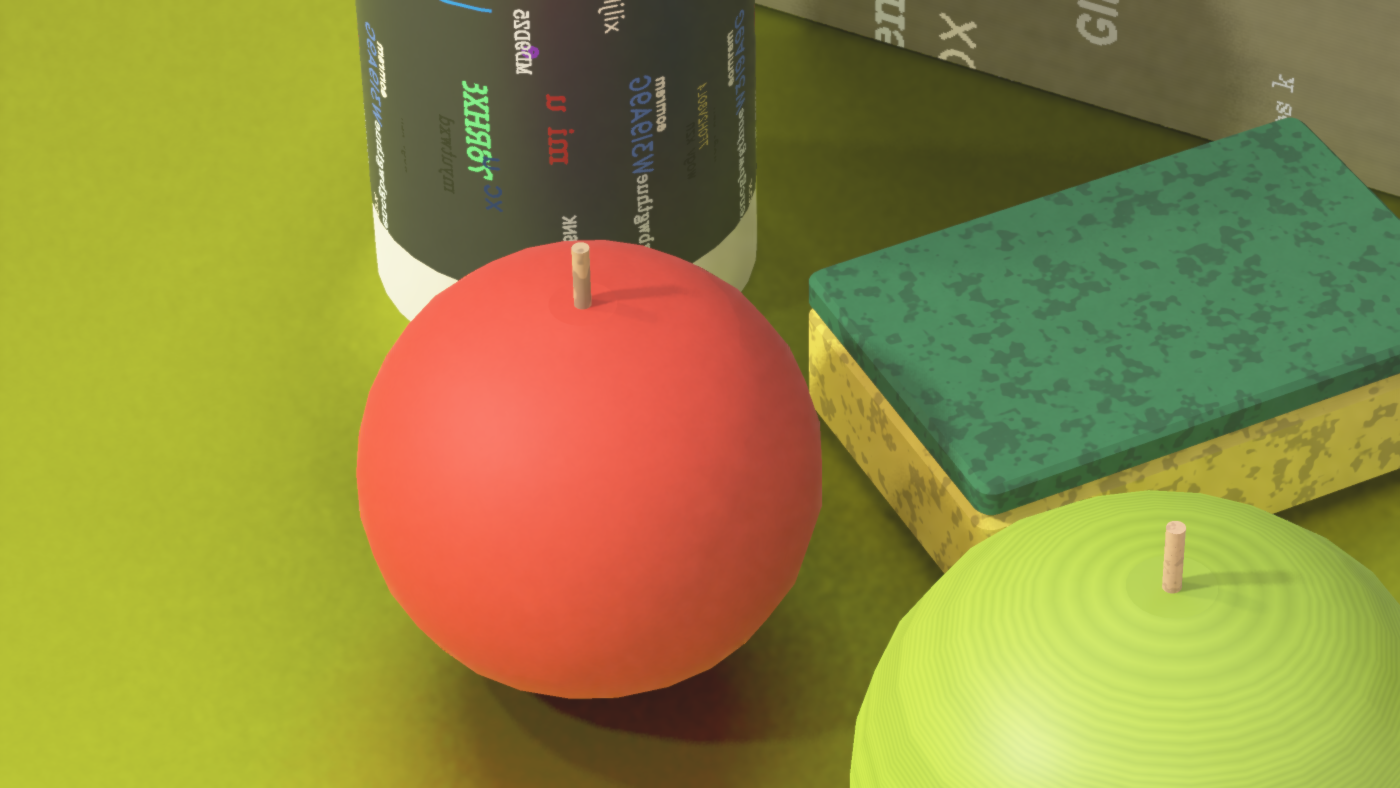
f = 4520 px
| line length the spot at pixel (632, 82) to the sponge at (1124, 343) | 3.3 inches |
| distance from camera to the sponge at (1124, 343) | 27.1 inches |
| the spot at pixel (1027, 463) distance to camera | 26.3 inches |
